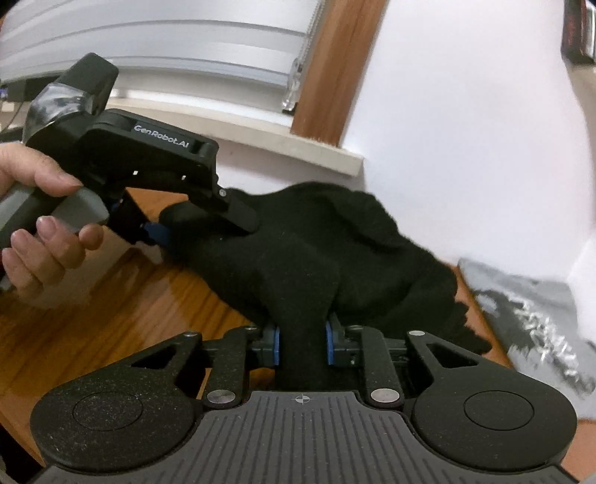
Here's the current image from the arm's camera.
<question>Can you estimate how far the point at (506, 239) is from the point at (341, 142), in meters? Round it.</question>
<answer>0.34 m</answer>
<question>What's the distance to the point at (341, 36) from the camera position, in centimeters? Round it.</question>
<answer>29 cm</answer>
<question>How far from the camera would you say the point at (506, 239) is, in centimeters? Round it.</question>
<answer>40 cm</answer>
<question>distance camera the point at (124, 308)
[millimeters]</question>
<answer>158 mm</answer>
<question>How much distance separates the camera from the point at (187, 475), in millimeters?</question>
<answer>32 mm</answer>
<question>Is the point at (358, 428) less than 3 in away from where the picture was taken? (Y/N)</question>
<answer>Y</answer>
